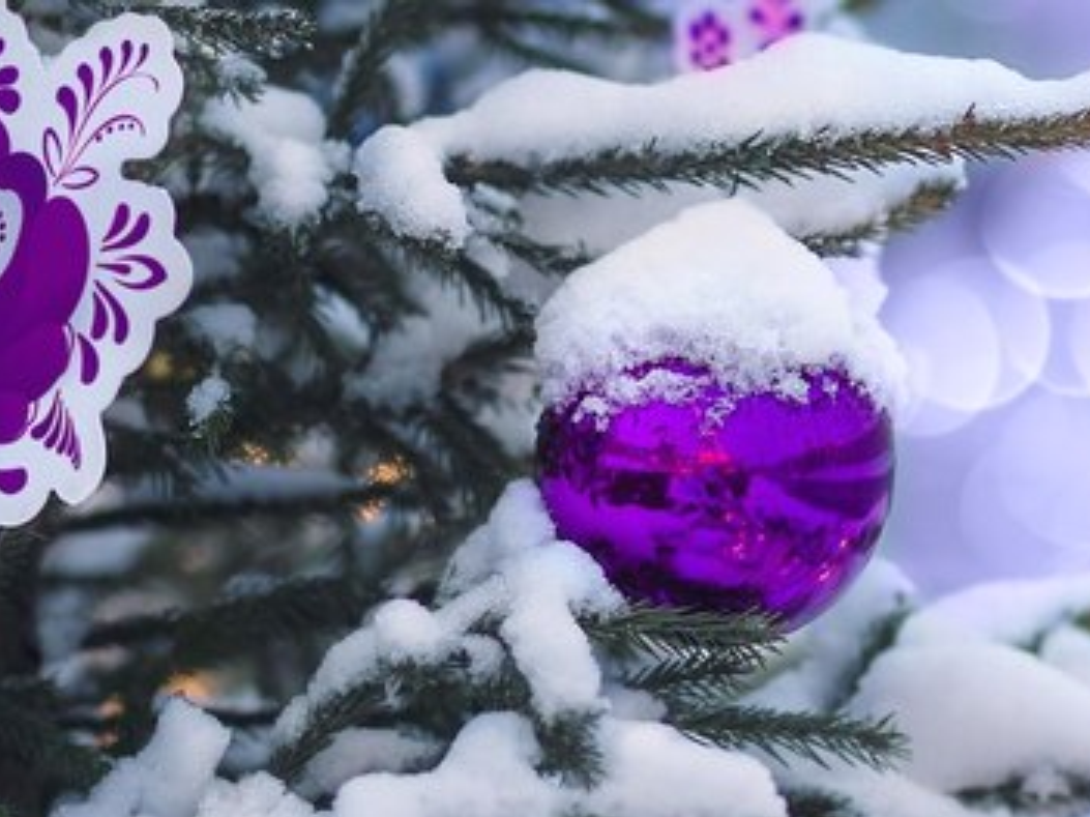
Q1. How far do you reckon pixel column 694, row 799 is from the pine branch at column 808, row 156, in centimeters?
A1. 15.3 centimeters.

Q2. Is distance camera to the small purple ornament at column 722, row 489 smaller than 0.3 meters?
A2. No.

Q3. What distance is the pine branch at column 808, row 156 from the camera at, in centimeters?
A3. 66.0 centimeters.

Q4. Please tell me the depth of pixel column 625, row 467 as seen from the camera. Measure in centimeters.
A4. 64.7 centimeters.

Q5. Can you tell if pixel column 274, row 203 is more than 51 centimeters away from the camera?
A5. Yes.

